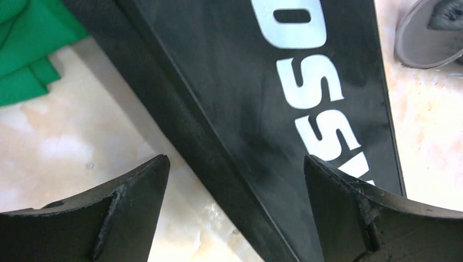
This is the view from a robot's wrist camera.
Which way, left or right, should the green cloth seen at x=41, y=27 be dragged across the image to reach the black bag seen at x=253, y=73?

Right

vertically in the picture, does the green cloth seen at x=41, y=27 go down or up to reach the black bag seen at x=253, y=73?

Down

